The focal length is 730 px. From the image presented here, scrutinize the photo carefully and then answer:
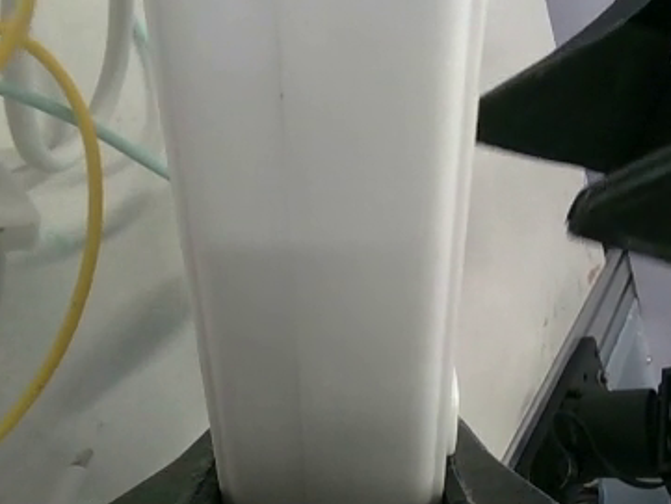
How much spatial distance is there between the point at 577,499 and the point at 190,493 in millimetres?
483

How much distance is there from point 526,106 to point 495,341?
0.22m

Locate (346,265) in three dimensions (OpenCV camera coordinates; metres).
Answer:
(0.001, 0.001, 0.075)

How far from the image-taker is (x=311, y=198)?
7.1 cm

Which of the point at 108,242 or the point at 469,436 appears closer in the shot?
the point at 469,436

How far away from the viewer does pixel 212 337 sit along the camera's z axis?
0.263ft

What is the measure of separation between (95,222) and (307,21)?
16.3 centimetres

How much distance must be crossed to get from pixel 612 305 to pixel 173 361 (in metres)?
0.55

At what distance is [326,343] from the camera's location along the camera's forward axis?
79 mm

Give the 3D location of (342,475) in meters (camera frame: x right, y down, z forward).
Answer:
(0.001, 0.028, 0.088)

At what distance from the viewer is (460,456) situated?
0.10m

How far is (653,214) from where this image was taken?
0.20 metres

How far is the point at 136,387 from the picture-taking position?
0.22 metres

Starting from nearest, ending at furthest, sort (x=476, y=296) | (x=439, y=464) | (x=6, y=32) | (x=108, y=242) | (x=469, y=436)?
1. (x=439, y=464)
2. (x=469, y=436)
3. (x=6, y=32)
4. (x=108, y=242)
5. (x=476, y=296)

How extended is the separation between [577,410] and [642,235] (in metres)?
0.33

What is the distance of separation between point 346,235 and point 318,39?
0.02m

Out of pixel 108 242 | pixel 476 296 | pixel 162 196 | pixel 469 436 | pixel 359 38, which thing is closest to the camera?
pixel 359 38

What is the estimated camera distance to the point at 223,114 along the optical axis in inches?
2.68

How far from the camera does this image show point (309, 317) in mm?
78

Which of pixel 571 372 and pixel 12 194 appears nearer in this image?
pixel 12 194

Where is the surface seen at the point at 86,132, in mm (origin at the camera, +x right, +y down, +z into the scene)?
(-70, -33, 211)

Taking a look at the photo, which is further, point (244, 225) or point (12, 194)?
point (12, 194)

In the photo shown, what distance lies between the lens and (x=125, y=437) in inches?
8.54
